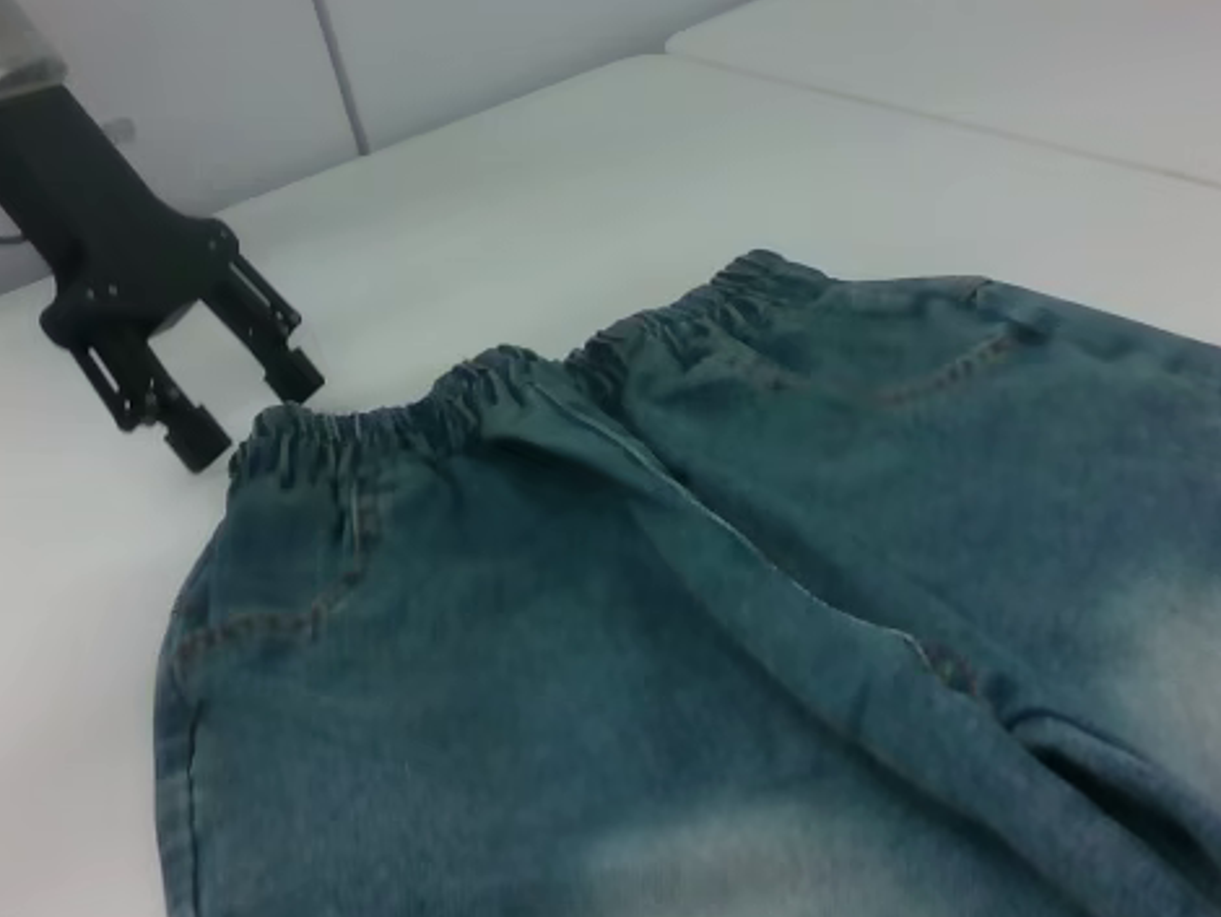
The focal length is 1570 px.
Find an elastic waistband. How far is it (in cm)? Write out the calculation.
Location: (297, 445)
Endpoints: (232, 473), (833, 279)
Size in the image = √((833 - 232)² + (473 - 279)²) = 632 px
Actual size ≈ 24.7 cm
Distance from the camera = focal length · actual size / size in the image = 1570 · 24.7 / 632 = 61.4 cm
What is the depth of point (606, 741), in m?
0.42
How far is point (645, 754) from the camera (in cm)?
41.3
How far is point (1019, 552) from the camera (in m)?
0.45
